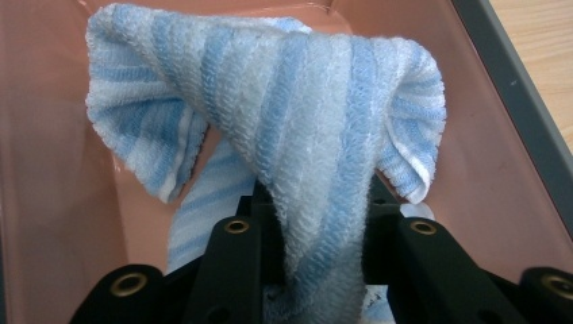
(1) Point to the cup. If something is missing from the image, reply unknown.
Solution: unknown
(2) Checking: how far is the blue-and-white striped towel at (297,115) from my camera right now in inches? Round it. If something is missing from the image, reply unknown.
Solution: 3 inches
